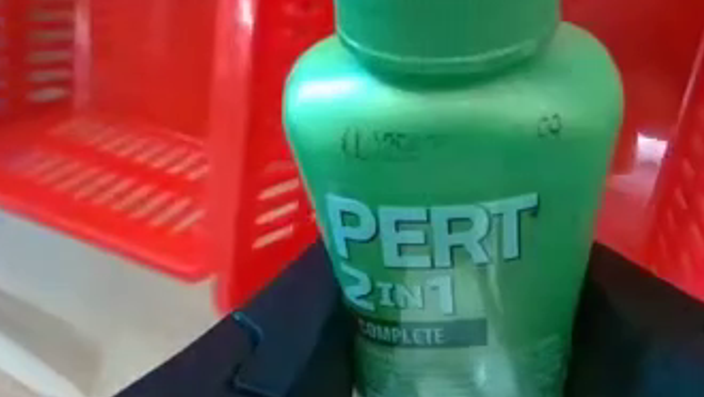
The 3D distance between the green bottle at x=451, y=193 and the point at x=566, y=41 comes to 20 mm.
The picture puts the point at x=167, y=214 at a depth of 191 mm.
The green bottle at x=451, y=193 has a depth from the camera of 69 mm.
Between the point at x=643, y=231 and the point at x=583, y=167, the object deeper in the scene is the point at x=643, y=231.
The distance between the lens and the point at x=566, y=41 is 69 mm.
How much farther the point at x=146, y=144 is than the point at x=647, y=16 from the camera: 56 mm.
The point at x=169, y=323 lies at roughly 277 mm from the camera.
